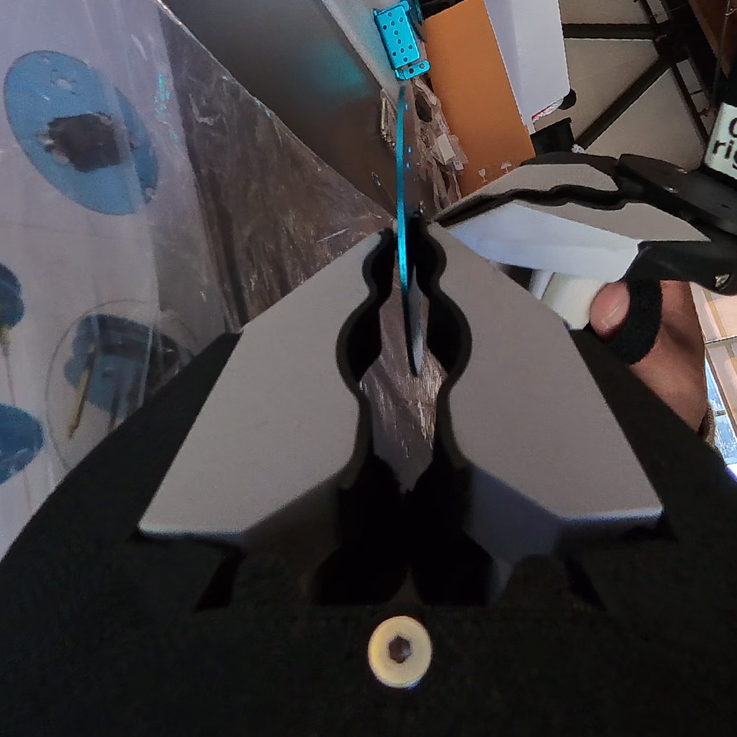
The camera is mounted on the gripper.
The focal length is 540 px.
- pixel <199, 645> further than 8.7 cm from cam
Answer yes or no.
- No.
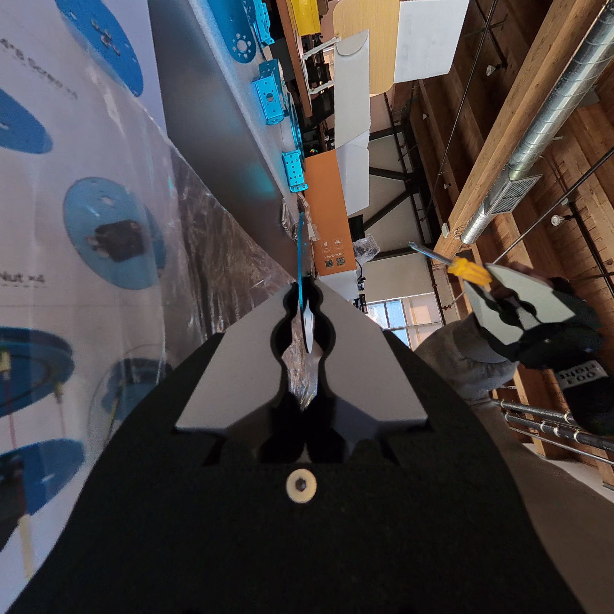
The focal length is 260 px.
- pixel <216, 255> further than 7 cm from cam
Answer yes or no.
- Yes.
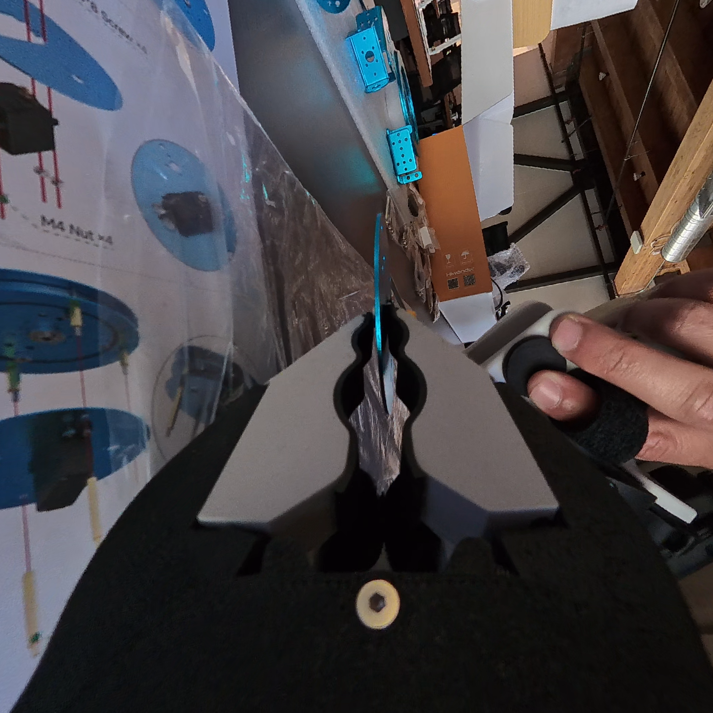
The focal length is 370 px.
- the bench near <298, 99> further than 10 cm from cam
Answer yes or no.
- Yes.
